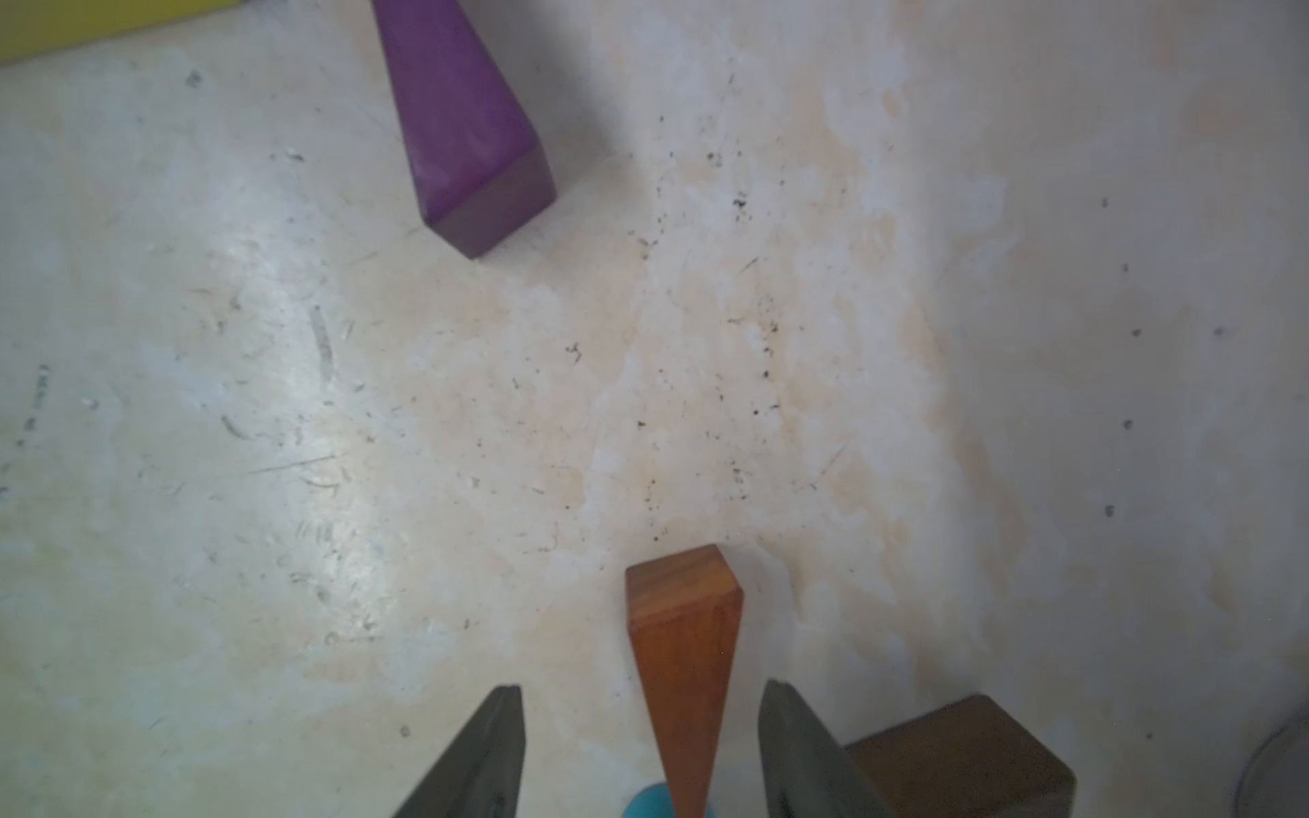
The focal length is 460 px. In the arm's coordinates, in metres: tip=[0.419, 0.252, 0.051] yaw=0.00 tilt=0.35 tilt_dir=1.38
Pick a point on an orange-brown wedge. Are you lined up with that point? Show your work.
Orange-brown wedge: pixel (683, 652)
Going straight down, the gripper lands at: (646, 672)
Gap right in the image ≈ 0.008 m
Gap up in the image ≈ 0.004 m
Image right, in the arm's axes = (cos(yaw), sin(yaw)) = (cos(0.00), sin(0.00)) = (1.000, 0.000)
Image up, in the arm's axes = (-sin(yaw), cos(yaw)) = (0.000, 1.000)
Move = gap right × image right + gap up × image up = 0.008 × (1.000, 0.000) + 0.004 × (0.000, 1.000) = (0.008, 0.004) m
New position = tip + move = (0.419, 0.252) + (0.008, 0.004) = (0.427, 0.256) m
Distance to move = √(0.008² + 0.004²) = 0.009 m
Lined up (within 0.02 m)? 0.009 < 0.02, so yes
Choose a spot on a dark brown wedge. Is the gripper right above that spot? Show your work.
Dark brown wedge: pixel (963, 759)
Going straight down, the gripper lands at: (646, 672)
Gap right in the image ≈ 0.088 m
Gap up in the image ≈ -0.035 m
Image right, in the arm's axes = (cos(yaw), sin(yaw)) = (cos(0.00), sin(0.00)) = (1.000, 0.000)
Image up, in the arm's axes = (-sin(yaw), cos(yaw)) = (0.000, 1.000)
Move = gap right × image right + gap up × image up = 0.088 × (1.000, 0.000) + (-0.035) × (0.000, 1.000) = (0.088, -0.035) m
New position = tip + move = (0.419, 0.252) + (0.088, -0.035) = (0.507, 0.217) m
Distance to move = √(0.088² + (-0.035)²) = 0.095 m
Lined up (within 0.02 m)? 0.095 ≥ 0.02, so no
